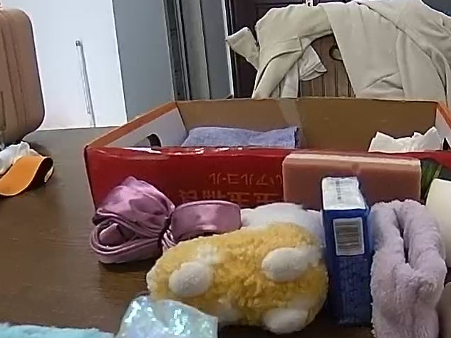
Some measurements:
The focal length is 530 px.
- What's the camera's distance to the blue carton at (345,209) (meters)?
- 0.269 m
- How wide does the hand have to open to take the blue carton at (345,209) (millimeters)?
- 25 mm
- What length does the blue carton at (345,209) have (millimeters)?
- 86 mm
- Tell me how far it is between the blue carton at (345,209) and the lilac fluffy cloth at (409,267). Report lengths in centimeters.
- 4.5 cm
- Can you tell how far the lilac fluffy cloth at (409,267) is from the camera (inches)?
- 9.8 in
